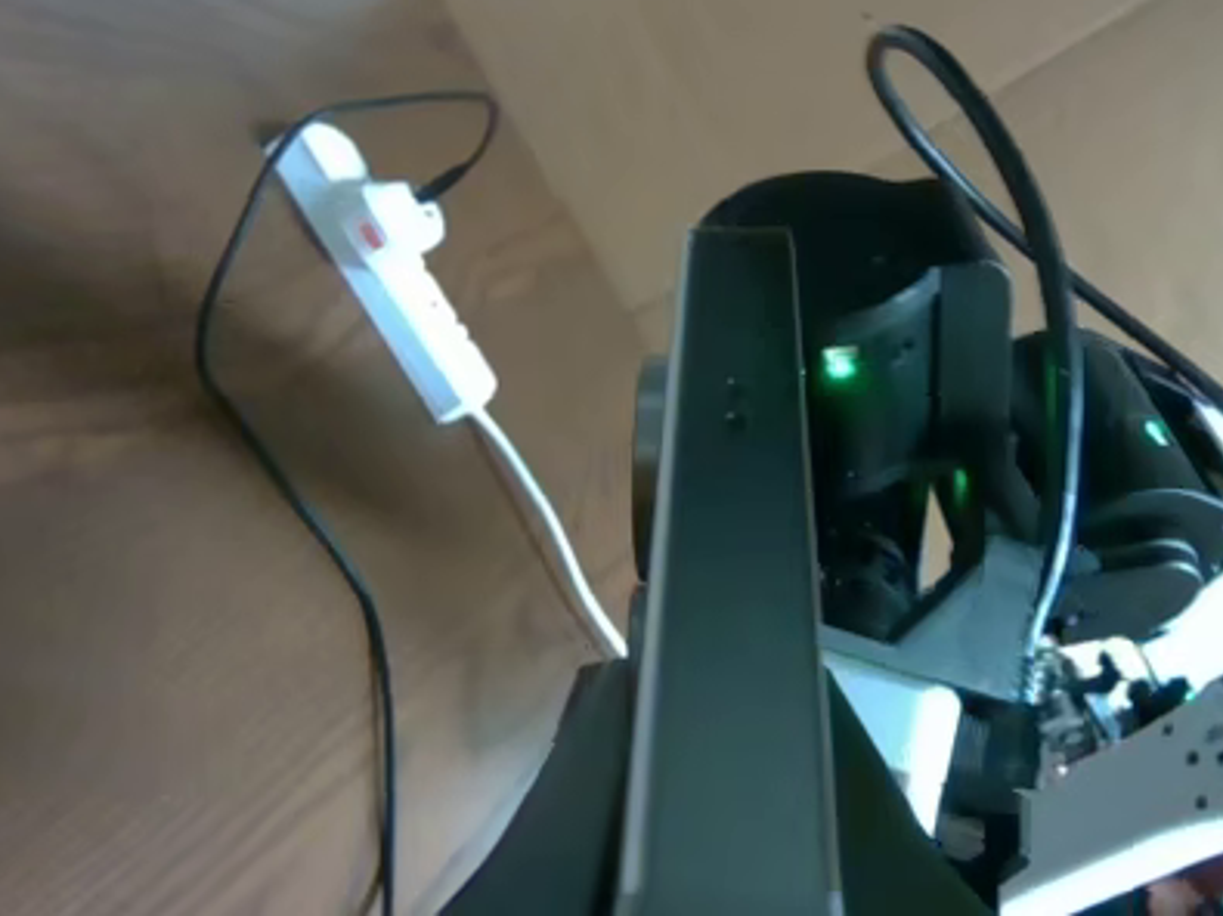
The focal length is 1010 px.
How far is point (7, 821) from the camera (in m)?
0.32
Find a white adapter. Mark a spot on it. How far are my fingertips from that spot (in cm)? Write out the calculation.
Where the fingertips would meet: at (734, 716), depth ≈ 9.5 cm
White adapter: at (376, 224), depth ≈ 60.7 cm
Ahead = object depth − fingertip depth = 60.7 − 9.5 = 51.2 cm
Right of the fingertips ≈ -22.1 cm
Down from the fingertips ≈ -11.6 cm
Straight-line distance = √(ahead² + right² + down²) = √(51.2² + (-22.1)² + (-11.6)²) = 57.0 cm
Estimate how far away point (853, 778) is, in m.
0.08
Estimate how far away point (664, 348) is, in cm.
106.3
